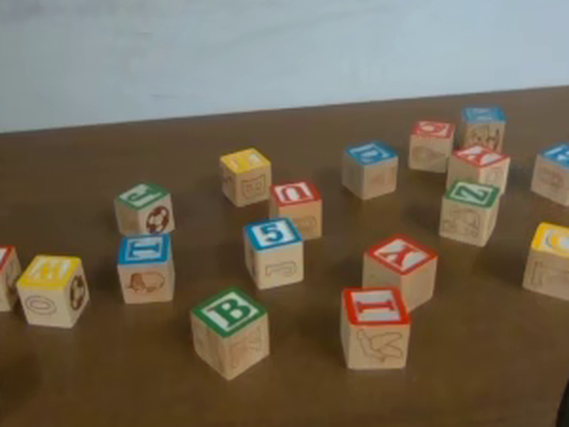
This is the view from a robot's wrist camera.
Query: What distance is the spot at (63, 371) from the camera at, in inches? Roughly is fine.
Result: Roughly 13 inches
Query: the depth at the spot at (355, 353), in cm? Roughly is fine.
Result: Roughly 32 centimetres
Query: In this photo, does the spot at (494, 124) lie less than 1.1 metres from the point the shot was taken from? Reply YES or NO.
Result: YES
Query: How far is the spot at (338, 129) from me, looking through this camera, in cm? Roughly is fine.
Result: Roughly 58 centimetres
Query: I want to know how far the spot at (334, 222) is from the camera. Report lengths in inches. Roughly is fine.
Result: Roughly 18 inches
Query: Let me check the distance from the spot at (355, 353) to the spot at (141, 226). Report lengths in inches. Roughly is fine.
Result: Roughly 7 inches
